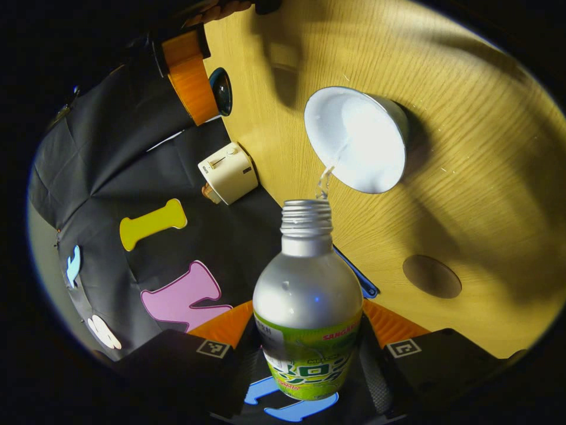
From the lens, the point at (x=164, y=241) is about 19.8 inches away.
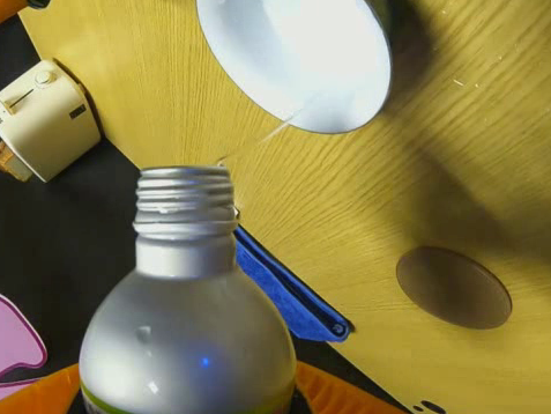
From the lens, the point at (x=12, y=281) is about 18.0 inches away.
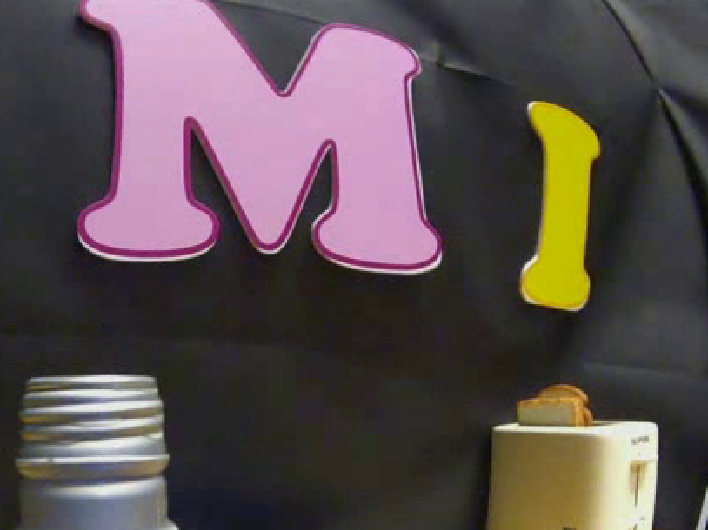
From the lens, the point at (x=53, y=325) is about 14.3 inches away.
